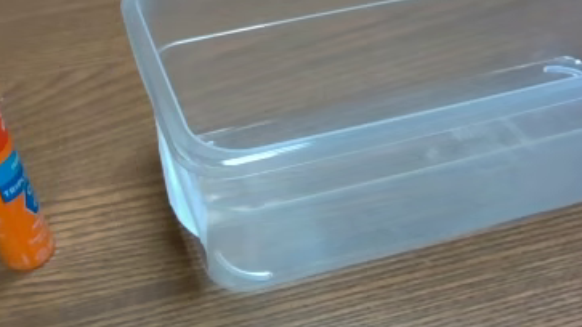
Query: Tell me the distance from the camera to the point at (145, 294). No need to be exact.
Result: 238 millimetres
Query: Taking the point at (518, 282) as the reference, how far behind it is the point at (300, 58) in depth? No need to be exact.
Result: 41 millimetres
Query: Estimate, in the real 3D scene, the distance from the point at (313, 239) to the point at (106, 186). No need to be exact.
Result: 128 millimetres
